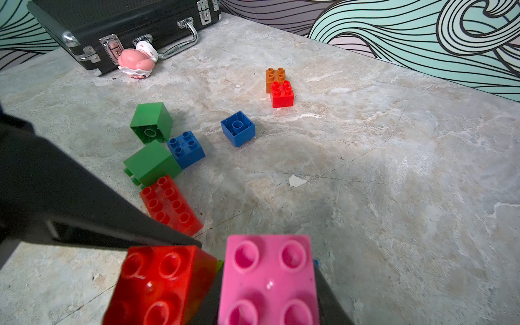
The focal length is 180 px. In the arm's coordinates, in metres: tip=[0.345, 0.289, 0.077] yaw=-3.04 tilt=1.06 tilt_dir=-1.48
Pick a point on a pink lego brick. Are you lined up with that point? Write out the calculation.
Pink lego brick: pixel (269, 281)
Spot straight below the gripper: (266, 264)
Offset right in the image ~ 0.000 m
Offset up in the image ~ -0.009 m
Image right, in the arm's axes = (cos(yaw), sin(yaw)) = (cos(-3.04), sin(-3.04)) = (-0.995, -0.101)
Image up, in the arm's axes = (-sin(yaw), cos(yaw)) = (0.101, -0.995)
Move = offset right * image right + offset up * image up = 0.000 * (-0.995, -0.101) + (-0.009) * (0.101, -0.995) = (-0.001, 0.009) m
New position = tip + move = (0.345, 0.289) + (-0.001, 0.009) = (0.344, 0.298) m
Distance to move = sqrt((-0.001)**2 + 0.009**2) = 0.009 m
Lined up (within 0.02 m)? 0.009 < 0.02, so yes
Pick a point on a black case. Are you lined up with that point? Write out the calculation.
Black case: pixel (126, 22)
Spot straight below the gripper: (266, 264)
Offset right in the image ~ -0.246 m
Offset up in the image ~ 0.349 m
Image right, in the arm's axes = (cos(yaw), sin(yaw)) = (cos(-3.04), sin(-3.04)) = (-0.995, -0.101)
Image up, in the arm's axes = (-sin(yaw), cos(yaw)) = (0.101, -0.995)
Move = offset right * image right + offset up * image up = -0.246 * (-0.995, -0.101) + 0.349 * (0.101, -0.995) = (0.280, -0.322) m
New position = tip + move = (0.345, 0.289) + (0.280, -0.322) = (0.625, -0.033) m
Distance to move = sqrt(0.280**2 + (-0.322)**2) = 0.427 m
Lined up (within 0.02 m)? 0.427 >= 0.02, so no
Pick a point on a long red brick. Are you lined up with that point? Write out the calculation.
Long red brick: pixel (169, 208)
Spot straight below the gripper: (266, 264)
Offset right in the image ~ -0.094 m
Offset up in the image ~ 0.052 m
Image right, in the arm's axes = (cos(yaw), sin(yaw)) = (cos(-3.04), sin(-3.04)) = (-0.995, -0.101)
Image up, in the arm's axes = (-sin(yaw), cos(yaw)) = (0.101, -0.995)
Move = offset right * image right + offset up * image up = -0.094 * (-0.995, -0.101) + 0.052 * (0.101, -0.995) = (0.099, -0.042) m
New position = tip + move = (0.345, 0.289) + (0.099, -0.042) = (0.444, 0.247) m
Distance to move = sqrt(0.099**2 + (-0.042)**2) = 0.108 m
Lined up (within 0.02 m)? 0.108 >= 0.02, so no
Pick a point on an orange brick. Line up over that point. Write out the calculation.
Orange brick: pixel (275, 76)
Spot straight below the gripper: (266, 264)
Offset right in the image ~ 0.014 m
Offset up in the image ~ 0.265 m
Image right, in the arm's axes = (cos(yaw), sin(yaw)) = (cos(-3.04), sin(-3.04)) = (-0.995, -0.101)
Image up, in the arm's axes = (-sin(yaw), cos(yaw)) = (0.101, -0.995)
Move = offset right * image right + offset up * image up = 0.014 * (-0.995, -0.101) + 0.265 * (0.101, -0.995) = (0.013, -0.265) m
New position = tip + move = (0.345, 0.289) + (0.013, -0.265) = (0.358, 0.024) m
Distance to move = sqrt(0.013**2 + (-0.265)**2) = 0.265 m
Lined up before moving (within 0.02 m)? 0.265 >= 0.02, so no
